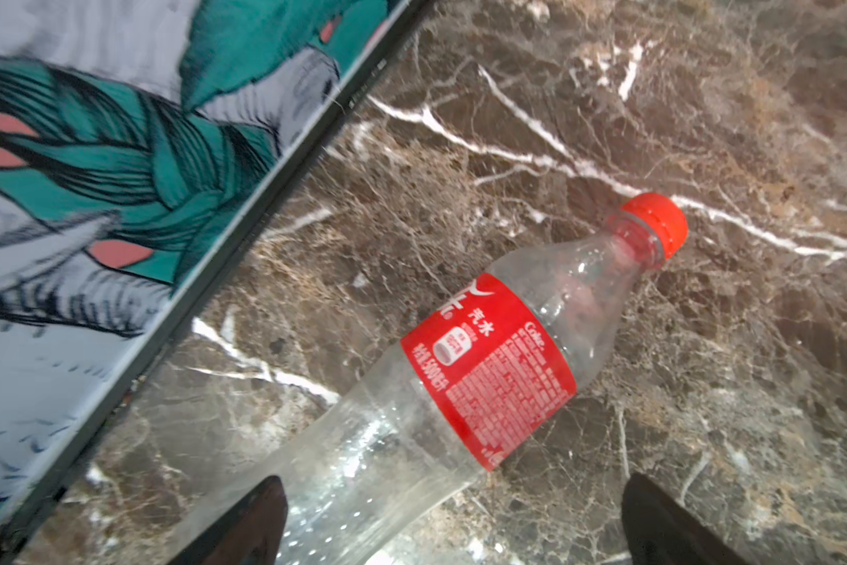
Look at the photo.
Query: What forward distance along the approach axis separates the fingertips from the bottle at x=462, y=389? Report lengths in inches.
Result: approx. 1.3 inches
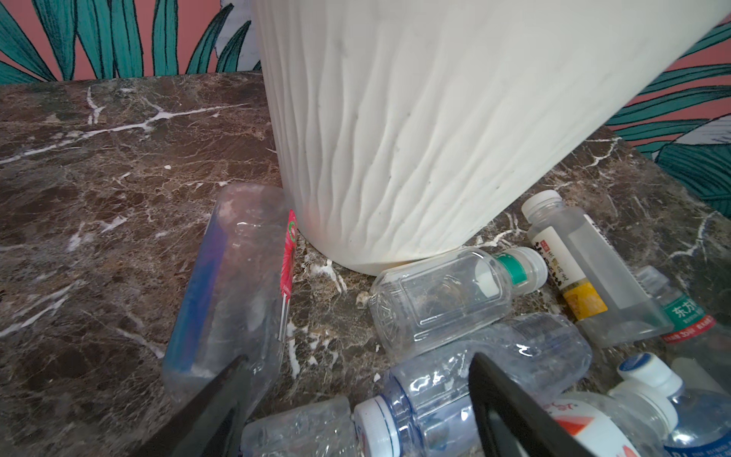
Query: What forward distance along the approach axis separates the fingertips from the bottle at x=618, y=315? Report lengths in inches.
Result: approx. 3.9 inches
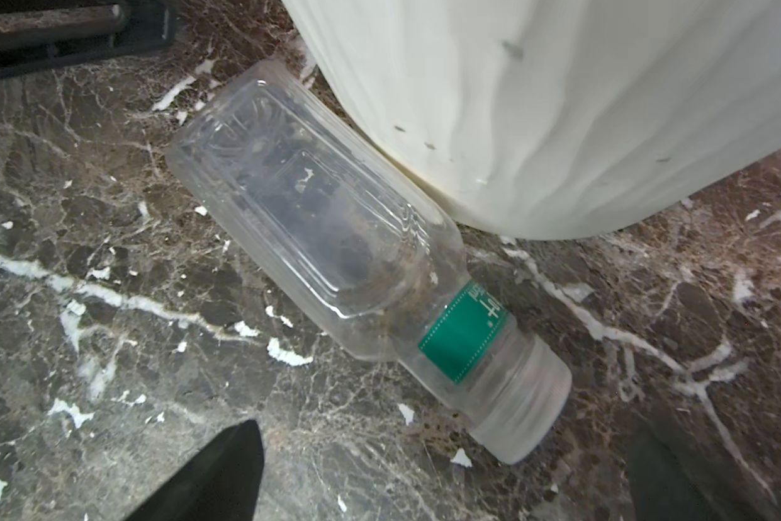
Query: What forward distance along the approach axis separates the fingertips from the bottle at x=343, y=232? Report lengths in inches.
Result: approx. 2.5 inches
